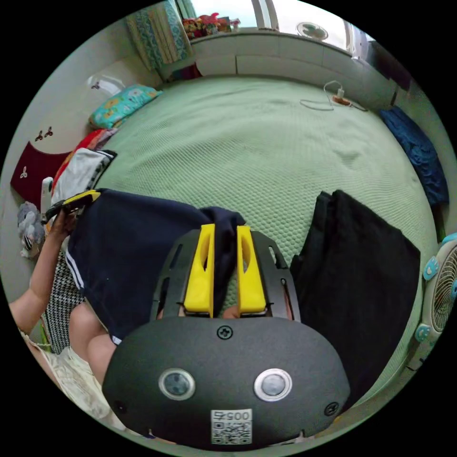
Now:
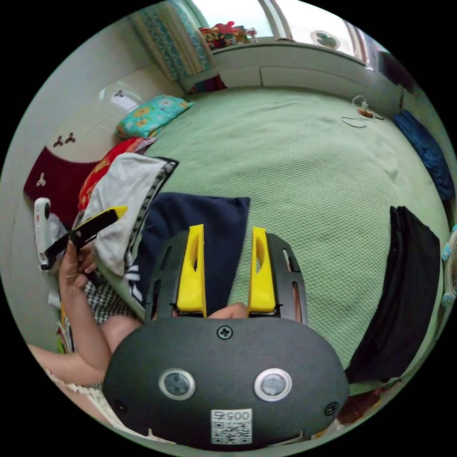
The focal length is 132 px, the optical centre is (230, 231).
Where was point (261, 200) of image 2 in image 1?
[150, 188]
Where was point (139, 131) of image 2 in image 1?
[105, 122]
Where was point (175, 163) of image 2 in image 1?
[114, 155]
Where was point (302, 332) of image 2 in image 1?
on the gripper
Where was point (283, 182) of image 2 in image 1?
[175, 168]
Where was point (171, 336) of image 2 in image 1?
on the gripper
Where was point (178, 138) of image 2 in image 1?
[130, 129]
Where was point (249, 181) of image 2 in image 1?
[150, 169]
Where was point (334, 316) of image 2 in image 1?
hidden
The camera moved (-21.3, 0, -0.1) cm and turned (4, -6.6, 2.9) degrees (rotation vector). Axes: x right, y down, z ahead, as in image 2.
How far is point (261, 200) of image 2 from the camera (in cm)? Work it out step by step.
In image 1: (150, 188)
Lens distortion: too large to triangulate
Estimated depth ≈ 27.5 cm
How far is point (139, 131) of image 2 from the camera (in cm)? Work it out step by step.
In image 1: (105, 122)
Lens distortion: too large to triangulate
Estimated depth ≈ 56.2 cm
